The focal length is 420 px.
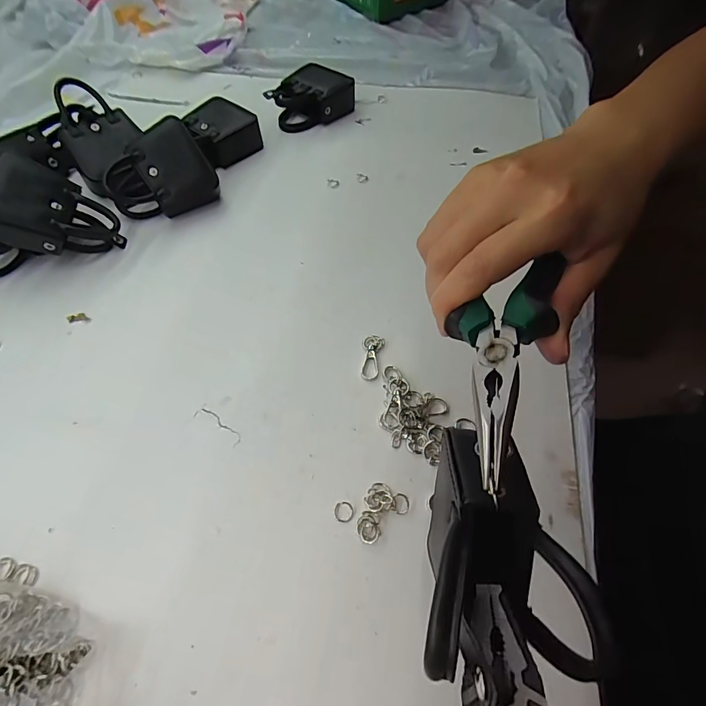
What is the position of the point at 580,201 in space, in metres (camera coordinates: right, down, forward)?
(0.098, -0.065, 0.180)

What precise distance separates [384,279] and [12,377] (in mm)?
310

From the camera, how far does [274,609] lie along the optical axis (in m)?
0.24

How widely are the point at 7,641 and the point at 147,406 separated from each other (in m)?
0.15

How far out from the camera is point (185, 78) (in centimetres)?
57.8

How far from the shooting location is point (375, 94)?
1.809 ft

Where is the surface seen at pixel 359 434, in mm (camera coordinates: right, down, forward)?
(5, 58, 299)

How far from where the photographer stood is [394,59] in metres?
0.60

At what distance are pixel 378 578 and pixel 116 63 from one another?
2.356 feet

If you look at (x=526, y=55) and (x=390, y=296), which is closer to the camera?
(x=390, y=296)

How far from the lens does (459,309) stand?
19.8cm

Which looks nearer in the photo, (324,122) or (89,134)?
(89,134)

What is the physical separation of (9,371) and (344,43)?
62.4cm

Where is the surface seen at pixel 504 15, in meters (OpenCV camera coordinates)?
(0.230, -0.515, 0.640)

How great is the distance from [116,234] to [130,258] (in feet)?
0.08

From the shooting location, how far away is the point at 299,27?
676 mm

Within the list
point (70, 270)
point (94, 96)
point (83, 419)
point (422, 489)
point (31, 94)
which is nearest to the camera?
point (422, 489)

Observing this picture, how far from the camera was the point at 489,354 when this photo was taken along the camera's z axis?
18.6cm

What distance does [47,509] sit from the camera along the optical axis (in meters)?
0.27

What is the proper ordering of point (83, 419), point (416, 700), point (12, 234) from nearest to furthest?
point (416, 700) < point (83, 419) < point (12, 234)

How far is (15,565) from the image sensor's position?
25.3 cm

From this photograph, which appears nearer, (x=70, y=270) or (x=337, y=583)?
(x=337, y=583)

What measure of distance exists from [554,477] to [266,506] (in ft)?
0.62
